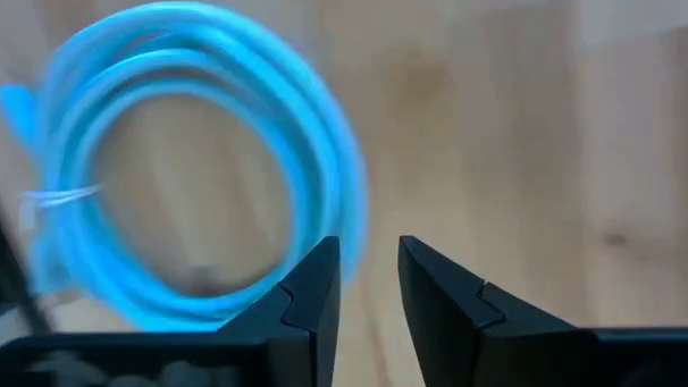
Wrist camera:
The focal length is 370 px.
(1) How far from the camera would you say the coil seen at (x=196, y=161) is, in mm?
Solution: 165
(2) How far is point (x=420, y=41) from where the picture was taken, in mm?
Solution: 137
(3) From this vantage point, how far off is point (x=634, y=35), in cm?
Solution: 12.5
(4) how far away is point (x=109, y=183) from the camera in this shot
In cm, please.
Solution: 17.5
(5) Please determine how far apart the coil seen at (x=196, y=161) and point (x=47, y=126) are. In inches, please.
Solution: 2.6
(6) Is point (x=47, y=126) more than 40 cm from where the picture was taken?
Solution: No.
